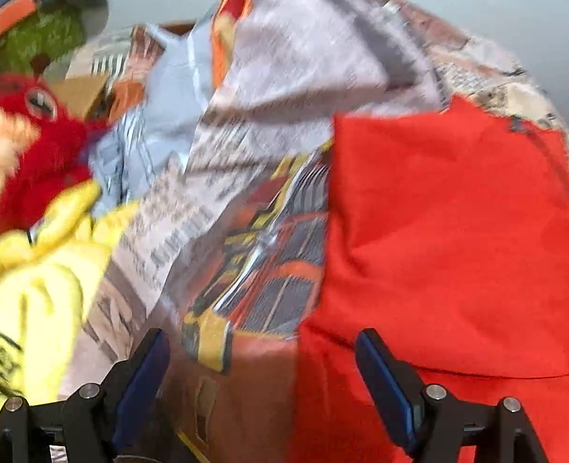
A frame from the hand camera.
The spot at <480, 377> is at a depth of 13.3 centimetres.
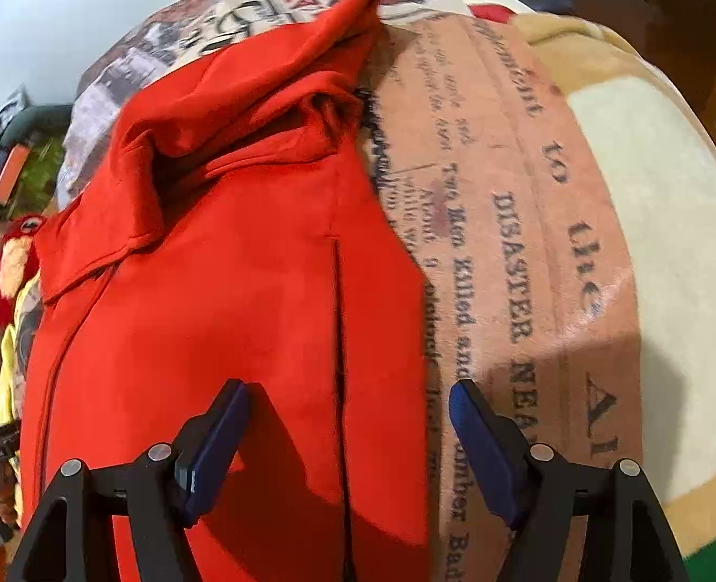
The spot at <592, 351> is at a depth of 9.3 centimetres.
